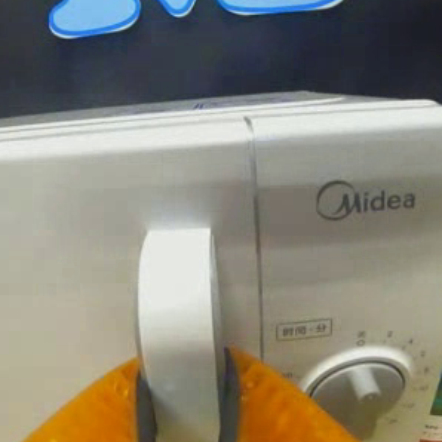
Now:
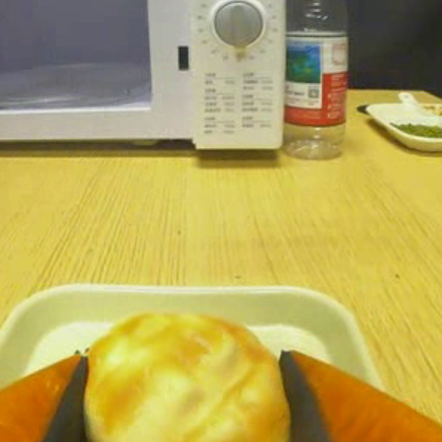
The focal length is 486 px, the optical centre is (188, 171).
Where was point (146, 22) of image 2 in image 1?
hidden
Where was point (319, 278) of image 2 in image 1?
out of view
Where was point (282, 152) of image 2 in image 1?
out of view
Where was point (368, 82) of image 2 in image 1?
out of view
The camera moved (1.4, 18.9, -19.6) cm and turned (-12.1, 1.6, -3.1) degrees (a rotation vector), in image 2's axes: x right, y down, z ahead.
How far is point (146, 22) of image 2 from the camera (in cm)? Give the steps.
Same point in image 1: hidden, so can't triangulate
Depth by eye ~ 41.2 cm
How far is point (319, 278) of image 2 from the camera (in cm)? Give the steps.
Same point in image 1: out of view, so can't triangulate
Depth by eye ~ 27.5 cm
